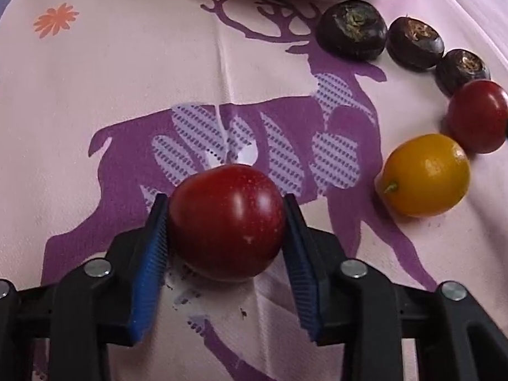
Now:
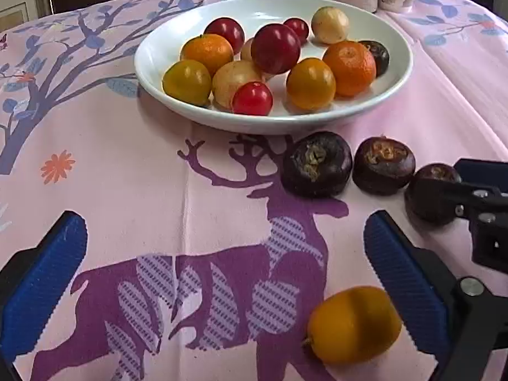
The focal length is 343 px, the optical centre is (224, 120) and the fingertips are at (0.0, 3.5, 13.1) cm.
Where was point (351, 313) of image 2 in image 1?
[439, 155]
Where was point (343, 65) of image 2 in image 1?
out of view
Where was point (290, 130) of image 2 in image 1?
out of view
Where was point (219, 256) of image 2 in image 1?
[269, 106]
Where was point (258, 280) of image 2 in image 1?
[315, 132]
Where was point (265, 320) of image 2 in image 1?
[330, 173]
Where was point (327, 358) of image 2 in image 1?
[408, 208]
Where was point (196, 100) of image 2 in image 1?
out of view
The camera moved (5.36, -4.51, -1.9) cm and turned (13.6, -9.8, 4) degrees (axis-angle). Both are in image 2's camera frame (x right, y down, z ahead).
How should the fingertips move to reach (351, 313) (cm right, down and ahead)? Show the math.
Same point in image 1: (439, 155)
Lens distortion: too large to triangulate
Depth by eye ≈ 11.7 cm
Right of the camera ≈ 5.2 cm
Down from the camera ≈ 7.9 cm
Offset = (right, down, depth) - fingertips = (5.2, 7.9, 11.7) - (0.0, 3.5, 13.1) = (5.2, 4.4, -1.4) cm
Would closing now pinch that exact spot? no
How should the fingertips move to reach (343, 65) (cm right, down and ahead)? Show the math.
Same point in image 1: out of view, so can't triangulate
Depth by eye ≈ 25.1 cm
Right of the camera ≈ 9.2 cm
Down from the camera ≈ -4.3 cm
Offset = (right, down, depth) - fingertips = (9.2, -4.3, 25.1) - (0.0, 3.5, 13.1) = (9.2, -7.8, 12.0) cm
Would closing now pinch that exact spot? no
